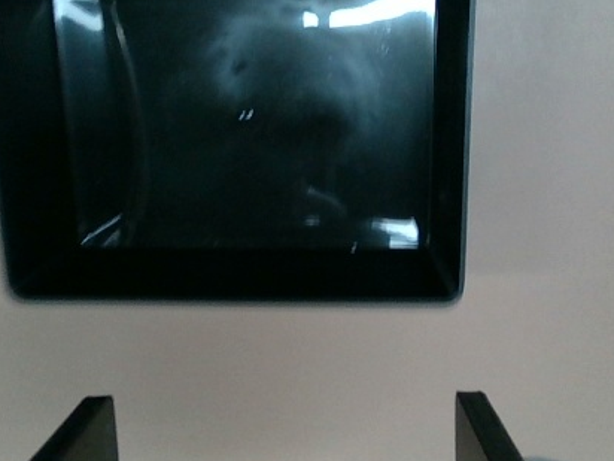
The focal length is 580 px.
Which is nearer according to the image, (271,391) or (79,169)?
(79,169)

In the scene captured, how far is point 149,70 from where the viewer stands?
0.465m

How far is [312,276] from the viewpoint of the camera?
1.474 ft

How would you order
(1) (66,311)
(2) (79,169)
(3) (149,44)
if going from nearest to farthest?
1. (3) (149,44)
2. (2) (79,169)
3. (1) (66,311)

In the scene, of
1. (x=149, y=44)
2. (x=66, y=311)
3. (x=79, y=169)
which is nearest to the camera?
(x=149, y=44)

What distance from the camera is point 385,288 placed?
1.405 feet

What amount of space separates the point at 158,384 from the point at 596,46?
47.1cm

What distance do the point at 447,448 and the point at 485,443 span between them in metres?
0.452

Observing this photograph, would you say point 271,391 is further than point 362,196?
Yes

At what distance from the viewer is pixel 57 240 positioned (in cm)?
48.4

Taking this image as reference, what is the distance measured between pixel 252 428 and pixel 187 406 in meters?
0.064

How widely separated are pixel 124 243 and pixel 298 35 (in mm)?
235

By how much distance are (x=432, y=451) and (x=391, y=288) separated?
0.202 metres

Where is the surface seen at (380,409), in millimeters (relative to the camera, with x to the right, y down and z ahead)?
(67, 162, 532)

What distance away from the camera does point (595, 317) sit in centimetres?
48.9

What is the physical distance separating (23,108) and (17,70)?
0.090ft

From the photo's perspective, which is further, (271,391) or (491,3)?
(271,391)

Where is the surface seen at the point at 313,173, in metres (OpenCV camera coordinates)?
(0.006, -0.047, 0.478)

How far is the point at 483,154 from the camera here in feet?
1.507

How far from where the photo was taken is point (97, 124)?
48.2 cm

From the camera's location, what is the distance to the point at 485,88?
0.445 metres

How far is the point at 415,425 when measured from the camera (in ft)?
1.749

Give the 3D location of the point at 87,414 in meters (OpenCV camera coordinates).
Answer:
(-0.052, 0.043, 0.141)
